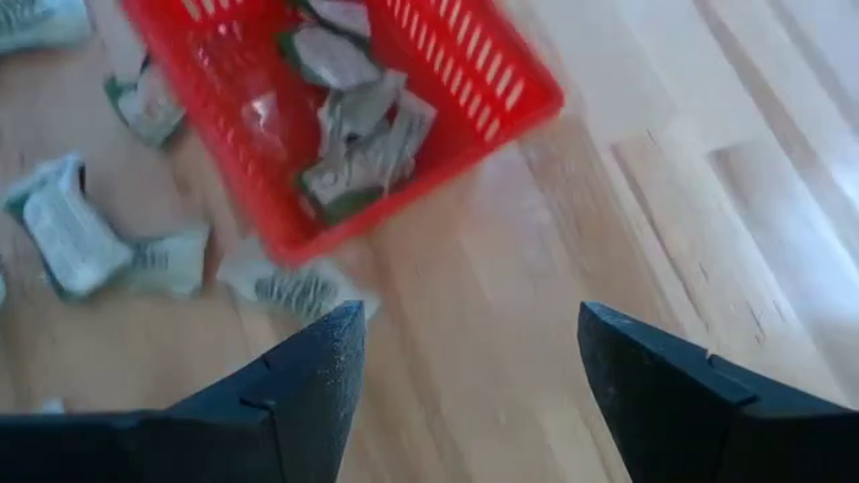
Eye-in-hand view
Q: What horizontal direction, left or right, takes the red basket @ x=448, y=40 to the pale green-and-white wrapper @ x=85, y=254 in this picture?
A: left
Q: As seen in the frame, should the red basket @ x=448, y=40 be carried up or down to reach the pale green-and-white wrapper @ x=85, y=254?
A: down
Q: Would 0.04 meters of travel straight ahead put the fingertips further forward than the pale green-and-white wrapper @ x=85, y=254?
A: No
